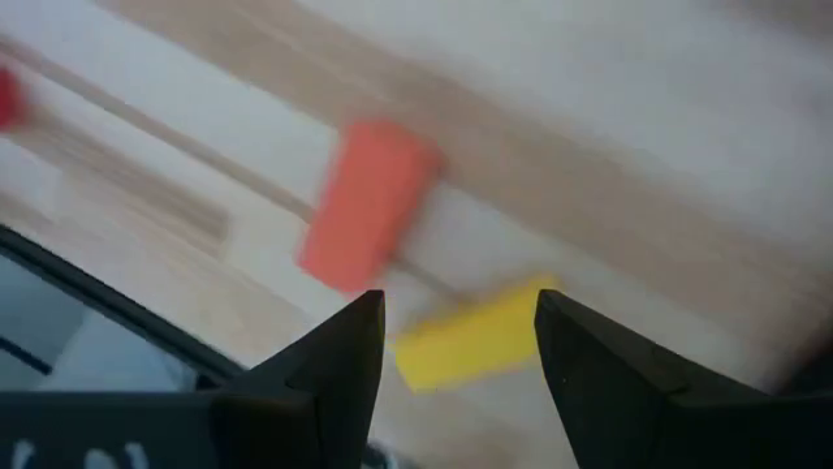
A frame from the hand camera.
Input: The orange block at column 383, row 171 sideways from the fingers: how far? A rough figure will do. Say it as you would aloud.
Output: left: one inch
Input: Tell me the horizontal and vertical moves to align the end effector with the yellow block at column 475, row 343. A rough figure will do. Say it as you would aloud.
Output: right: zero inches, then down: two inches
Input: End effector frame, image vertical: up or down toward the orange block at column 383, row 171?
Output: up
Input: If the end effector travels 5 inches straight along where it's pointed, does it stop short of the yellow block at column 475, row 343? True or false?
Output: false
